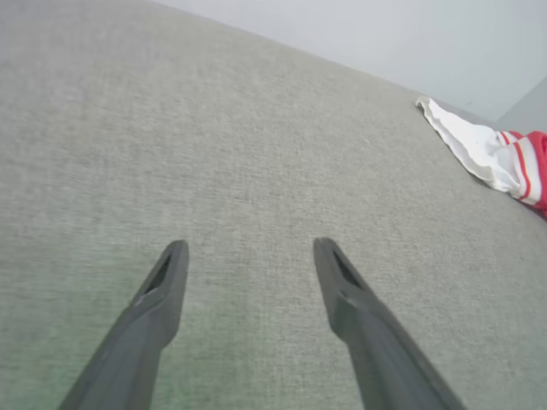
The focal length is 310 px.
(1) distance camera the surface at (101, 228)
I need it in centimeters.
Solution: 13.9 centimeters
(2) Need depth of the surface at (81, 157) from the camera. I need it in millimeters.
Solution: 156 millimeters
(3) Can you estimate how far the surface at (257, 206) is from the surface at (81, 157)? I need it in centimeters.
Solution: 9.7 centimeters
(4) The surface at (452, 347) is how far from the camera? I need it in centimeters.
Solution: 18.0 centimeters
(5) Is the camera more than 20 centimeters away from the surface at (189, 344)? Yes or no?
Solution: no
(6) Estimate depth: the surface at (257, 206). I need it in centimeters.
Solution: 17.8 centimeters
